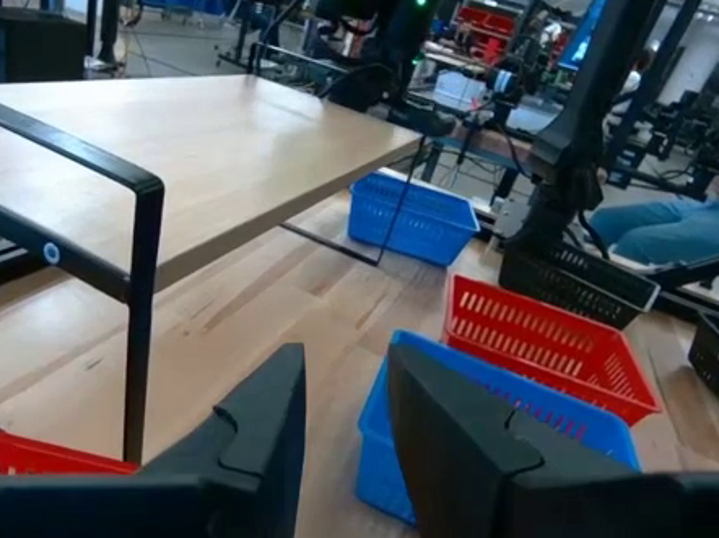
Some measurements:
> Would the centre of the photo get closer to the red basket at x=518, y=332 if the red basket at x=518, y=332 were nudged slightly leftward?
yes
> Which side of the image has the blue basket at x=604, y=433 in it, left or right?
right
